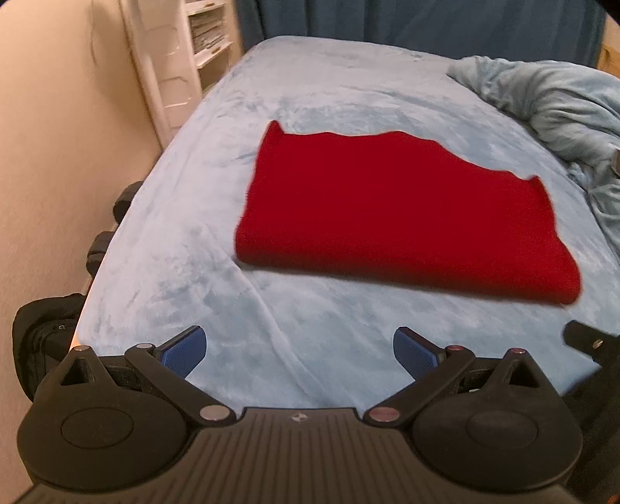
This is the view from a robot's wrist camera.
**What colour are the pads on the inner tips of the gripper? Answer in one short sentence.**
The pads are blue.

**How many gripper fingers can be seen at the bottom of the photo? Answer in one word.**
Two

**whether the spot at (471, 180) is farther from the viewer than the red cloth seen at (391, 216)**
Yep

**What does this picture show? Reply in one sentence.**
A black two-fingered gripper is held over a bed with a pale blue cover, on which a folded piece of red fabric is lying.

